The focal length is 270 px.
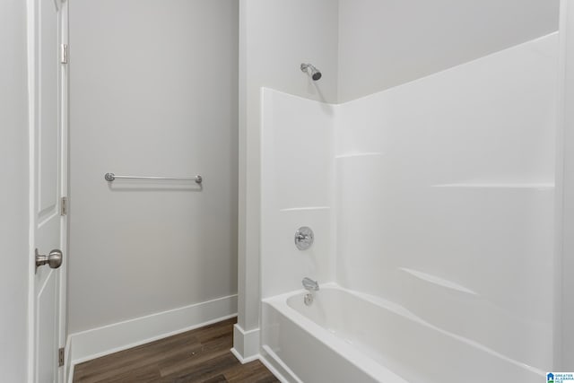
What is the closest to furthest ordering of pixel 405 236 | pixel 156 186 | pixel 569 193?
pixel 569 193, pixel 405 236, pixel 156 186

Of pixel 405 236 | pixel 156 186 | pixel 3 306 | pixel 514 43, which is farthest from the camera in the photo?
pixel 156 186

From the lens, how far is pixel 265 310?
1701 millimetres

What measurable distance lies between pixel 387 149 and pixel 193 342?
181 cm

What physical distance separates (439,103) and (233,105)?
4.89ft

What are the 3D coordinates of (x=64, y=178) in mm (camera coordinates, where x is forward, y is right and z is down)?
(1432, -1176, -66)

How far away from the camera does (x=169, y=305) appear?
1.95m

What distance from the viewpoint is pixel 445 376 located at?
130 centimetres

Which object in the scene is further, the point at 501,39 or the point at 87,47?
the point at 87,47

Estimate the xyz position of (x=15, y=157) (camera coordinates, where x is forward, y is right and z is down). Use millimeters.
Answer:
(628, -628, -79)

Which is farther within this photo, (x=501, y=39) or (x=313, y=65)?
(x=313, y=65)

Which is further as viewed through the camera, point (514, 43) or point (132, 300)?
point (132, 300)

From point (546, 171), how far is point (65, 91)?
90.2 inches

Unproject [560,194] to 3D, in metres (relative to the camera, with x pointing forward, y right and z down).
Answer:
(0.73, 0.74, 0.01)

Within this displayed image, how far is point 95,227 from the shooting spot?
1.68 meters

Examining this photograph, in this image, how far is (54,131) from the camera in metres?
1.13

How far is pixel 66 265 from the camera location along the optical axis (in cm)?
157

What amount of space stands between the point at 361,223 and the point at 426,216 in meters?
0.46

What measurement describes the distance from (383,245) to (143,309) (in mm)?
1658

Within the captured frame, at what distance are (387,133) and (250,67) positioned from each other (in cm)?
94

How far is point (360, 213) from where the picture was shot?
1.86 m

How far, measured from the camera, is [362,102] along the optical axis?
6.04ft

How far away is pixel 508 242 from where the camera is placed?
3.82ft
